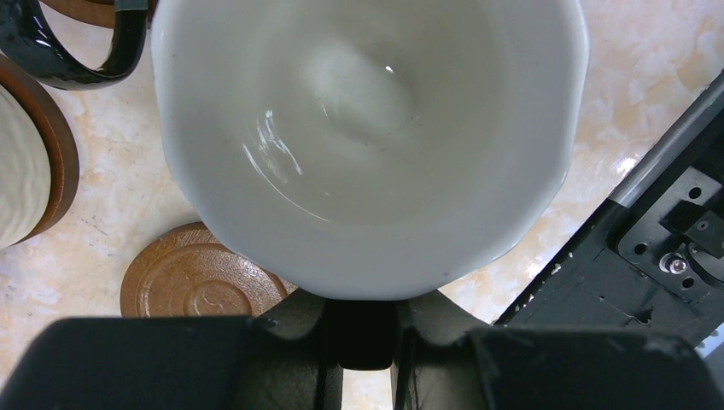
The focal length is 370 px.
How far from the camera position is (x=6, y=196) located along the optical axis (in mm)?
164

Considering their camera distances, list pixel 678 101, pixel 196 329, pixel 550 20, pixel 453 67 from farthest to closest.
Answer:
1. pixel 678 101
2. pixel 453 67
3. pixel 550 20
4. pixel 196 329

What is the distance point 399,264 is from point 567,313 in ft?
0.658

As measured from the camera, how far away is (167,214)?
209 mm

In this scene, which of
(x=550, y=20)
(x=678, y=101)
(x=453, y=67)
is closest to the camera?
(x=550, y=20)

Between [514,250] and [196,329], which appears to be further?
[514,250]

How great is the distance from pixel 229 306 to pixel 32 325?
130 millimetres

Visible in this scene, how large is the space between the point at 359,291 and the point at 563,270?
0.616ft

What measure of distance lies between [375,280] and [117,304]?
219 millimetres

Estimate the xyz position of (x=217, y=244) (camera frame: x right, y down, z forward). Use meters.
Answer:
(-0.084, 0.022, 0.205)

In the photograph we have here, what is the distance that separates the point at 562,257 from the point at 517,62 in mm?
182

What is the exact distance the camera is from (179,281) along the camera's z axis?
0.213 meters

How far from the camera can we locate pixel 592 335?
33 mm

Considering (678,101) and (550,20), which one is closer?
(550,20)

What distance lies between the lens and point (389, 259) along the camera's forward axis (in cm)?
8.3

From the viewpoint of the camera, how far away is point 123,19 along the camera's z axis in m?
0.139

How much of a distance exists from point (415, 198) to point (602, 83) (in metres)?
0.164

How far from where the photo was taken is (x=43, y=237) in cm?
21.2

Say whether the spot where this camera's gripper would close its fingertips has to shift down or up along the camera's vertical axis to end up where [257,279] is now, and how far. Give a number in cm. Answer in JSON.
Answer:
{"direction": "down", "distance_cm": 2.4}

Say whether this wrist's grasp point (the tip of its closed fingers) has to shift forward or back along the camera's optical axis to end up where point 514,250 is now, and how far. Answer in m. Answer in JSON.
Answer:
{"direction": "forward", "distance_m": 0.072}

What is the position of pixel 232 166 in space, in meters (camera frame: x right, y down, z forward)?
(-0.030, -0.008, 0.082)

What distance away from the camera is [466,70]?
86 millimetres

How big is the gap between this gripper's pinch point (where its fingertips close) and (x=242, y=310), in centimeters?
11.4

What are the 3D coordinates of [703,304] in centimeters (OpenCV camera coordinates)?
(20.9, 6.2, 22.7)

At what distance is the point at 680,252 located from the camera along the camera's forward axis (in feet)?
0.695

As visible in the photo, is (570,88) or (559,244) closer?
(570,88)

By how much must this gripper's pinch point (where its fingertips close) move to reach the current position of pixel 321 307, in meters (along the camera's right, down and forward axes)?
(-0.011, 0.004, -0.063)
